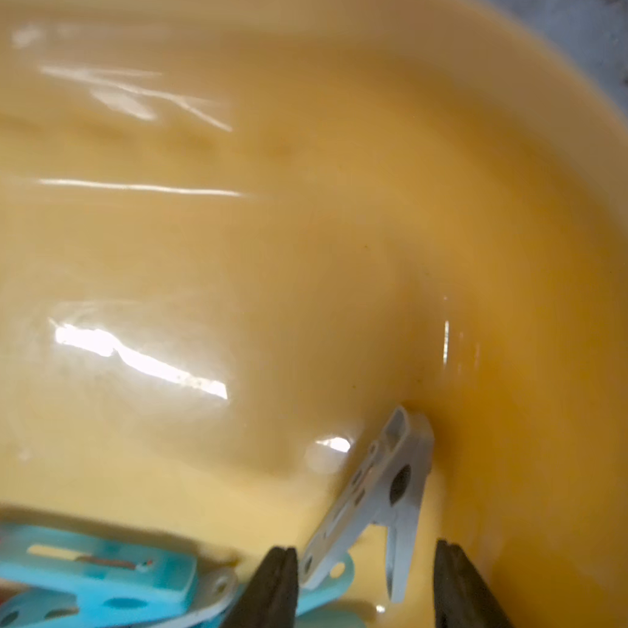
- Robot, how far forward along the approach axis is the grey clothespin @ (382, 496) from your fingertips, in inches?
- roughly 0.6 in
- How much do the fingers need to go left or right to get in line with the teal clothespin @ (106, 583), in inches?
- left by 2.7 in
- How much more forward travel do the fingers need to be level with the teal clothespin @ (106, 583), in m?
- roughly 0.006 m
